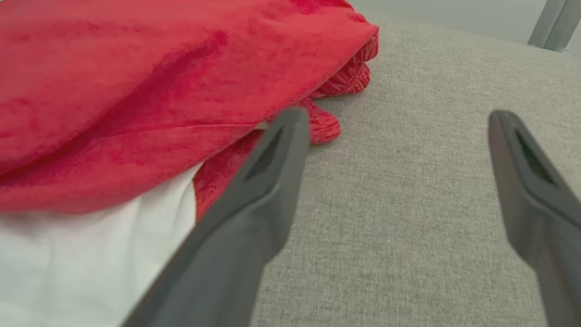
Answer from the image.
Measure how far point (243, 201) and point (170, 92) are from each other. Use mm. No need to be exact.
128 millimeters.

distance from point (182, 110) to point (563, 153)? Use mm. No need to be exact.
245 millimeters.

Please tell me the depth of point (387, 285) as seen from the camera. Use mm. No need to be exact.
212 millimeters.

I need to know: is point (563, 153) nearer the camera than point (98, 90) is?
No.

